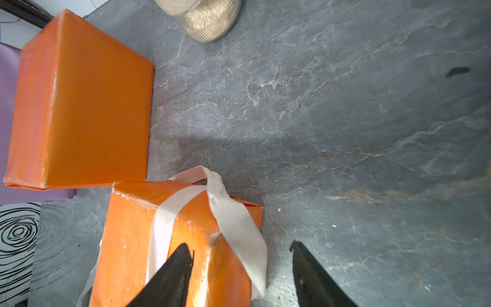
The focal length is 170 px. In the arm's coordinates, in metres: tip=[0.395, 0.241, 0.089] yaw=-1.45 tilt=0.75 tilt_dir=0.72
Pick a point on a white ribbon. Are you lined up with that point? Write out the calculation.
White ribbon: at (239, 230)
Going straight down, the gripper lands at: (279, 220)
Error right in the image ~ -0.011 m
Error up in the image ~ 0.003 m
Image right, in the arm's axes = (cos(yaw), sin(yaw)) = (cos(-1.45), sin(-1.45)) = (0.121, -0.993)
Image up, in the arm's axes = (-sin(yaw), cos(yaw)) = (0.993, 0.121)
Move = error right * image right + error up * image up = -0.011 * (0.121, -0.993) + 0.003 * (0.993, 0.121) = (0.002, 0.011) m
Target = tip + move = (0.395, 0.241) + (0.002, 0.011) = (0.397, 0.252) m
Length of the move = sqrt(0.002**2 + 0.011**2) = 0.011 m
Lined up (within 0.02 m)? 0.011 < 0.02, so yes
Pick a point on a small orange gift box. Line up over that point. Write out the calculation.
Small orange gift box: at (80, 127)
Going straight down, the gripper lands at: (279, 220)
Error right in the image ~ -0.197 m
Error up in the image ~ 0.087 m
Image right, in the arm's axes = (cos(yaw), sin(yaw)) = (cos(-1.45), sin(-1.45)) = (0.121, -0.993)
Image up, in the arm's axes = (-sin(yaw), cos(yaw)) = (0.993, 0.121)
Move = error right * image right + error up * image up = -0.197 * (0.121, -0.993) + 0.087 * (0.993, 0.121) = (0.063, 0.206) m
Target = tip + move = (0.395, 0.241) + (0.063, 0.206) = (0.458, 0.447) m
Length of the move = sqrt(0.063**2 + 0.206**2) = 0.215 m
Lined up before the move (within 0.02 m)? 0.215 >= 0.02, so no
